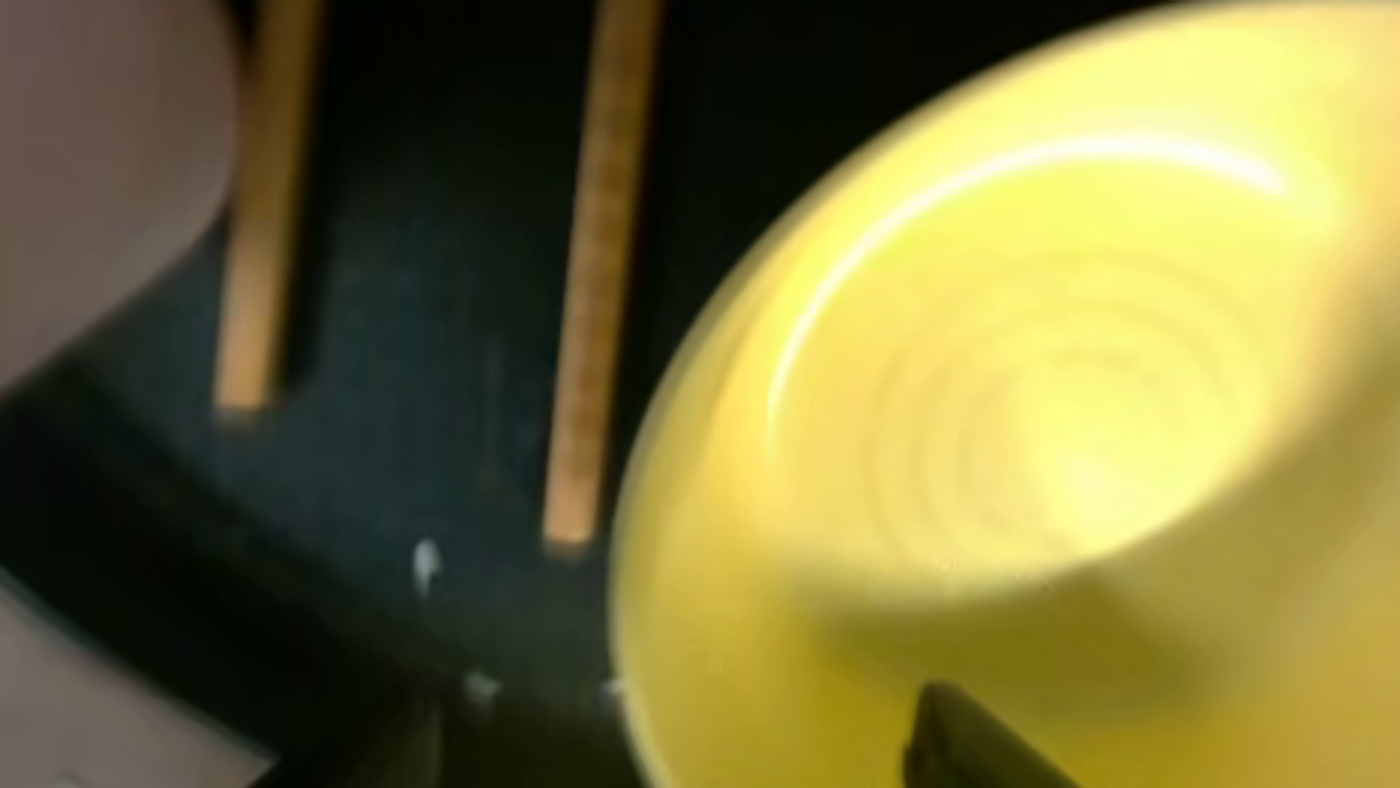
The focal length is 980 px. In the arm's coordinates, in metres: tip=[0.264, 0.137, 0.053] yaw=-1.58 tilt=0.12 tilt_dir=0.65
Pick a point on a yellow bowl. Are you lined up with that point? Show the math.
Yellow bowl: pixel (1140, 417)
Spot straight below the gripper: (688, 500)
Offset right in the image ~ 0.064 m
Offset up in the image ~ 0.013 m
Image right, in the arm's axes = (cos(yaw), sin(yaw)) = (cos(-1.58), sin(-1.58)) = (-0.009, -1.000)
Image up, in the arm's axes = (-sin(yaw), cos(yaw)) = (1.000, -0.009)
Move = offset right * image right + offset up * image up = 0.064 * (-0.009, -1.000) + 0.013 * (1.000, -0.009) = (0.012, -0.064) m
Goal = tip + move = (0.264, 0.137) + (0.012, -0.064) = (0.276, 0.073) m
Distance to move = sqrt(0.012**2 + (-0.064)**2) = 0.065 m
Lined up (within 0.02 m)? 0.065 >= 0.02, so no
